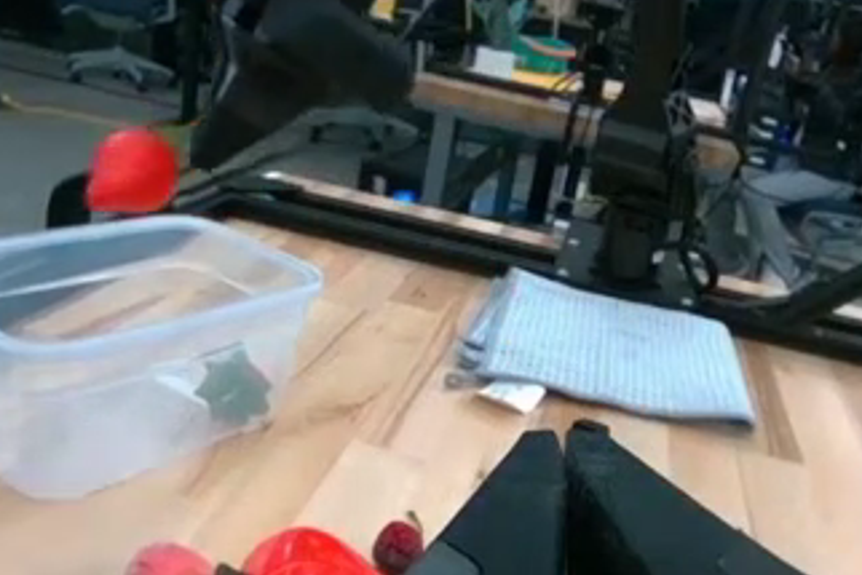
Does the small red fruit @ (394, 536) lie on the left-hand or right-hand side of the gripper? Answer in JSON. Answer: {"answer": "left"}
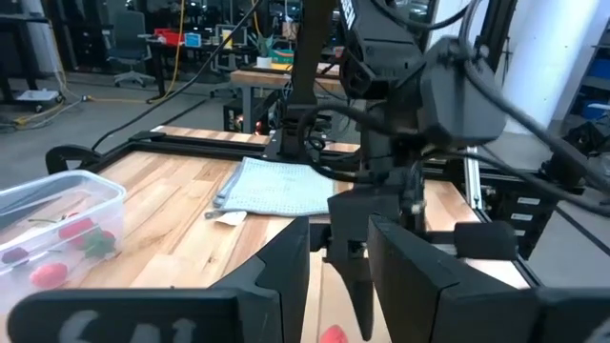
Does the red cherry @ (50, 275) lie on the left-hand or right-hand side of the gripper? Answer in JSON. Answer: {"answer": "left"}
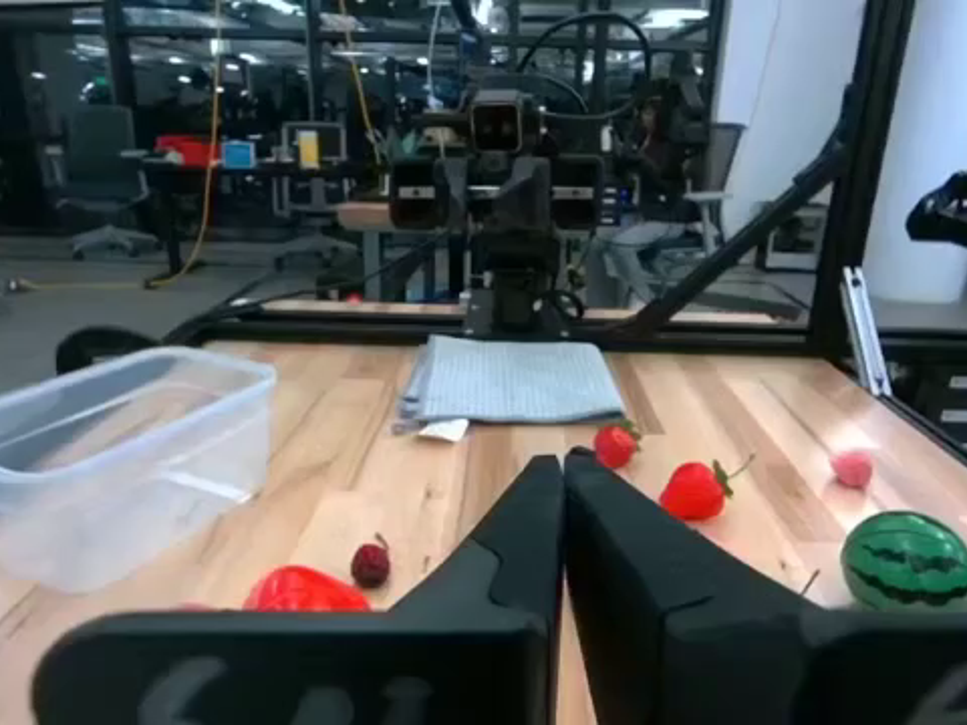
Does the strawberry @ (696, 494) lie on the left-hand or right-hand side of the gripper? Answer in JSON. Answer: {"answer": "right"}
